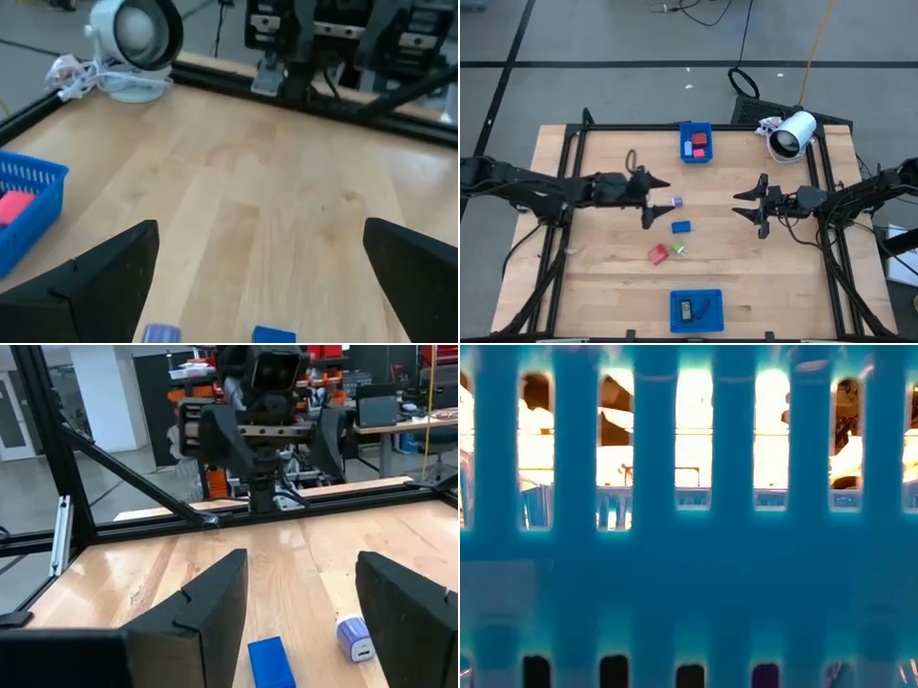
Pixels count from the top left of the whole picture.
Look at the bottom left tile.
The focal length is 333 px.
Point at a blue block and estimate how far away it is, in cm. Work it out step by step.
Pixel: (269, 660)
Edges: (252, 669), (288, 661)
Size in pixels = sqrt((288 - 252)**2 + (669 - 661)**2) = 37 px
Physical size ~ 3.5 cm
Distance = focal length * physical size / size in pixels = 333 * 3.5 / 37 = 31.5 cm
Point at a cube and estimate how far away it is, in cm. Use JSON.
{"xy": [353, 637], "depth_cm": 31.6}
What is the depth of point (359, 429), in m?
2.19
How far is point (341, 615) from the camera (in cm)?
38.8
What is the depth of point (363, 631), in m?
0.32
